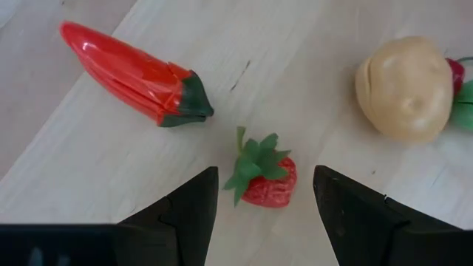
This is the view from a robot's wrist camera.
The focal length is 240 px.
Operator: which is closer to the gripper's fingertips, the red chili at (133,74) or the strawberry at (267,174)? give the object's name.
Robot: the strawberry
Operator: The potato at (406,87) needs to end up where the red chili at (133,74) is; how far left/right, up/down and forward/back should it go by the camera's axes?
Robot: left: 12.8 centimetres, up: 0.4 centimetres, back: 1.0 centimetres
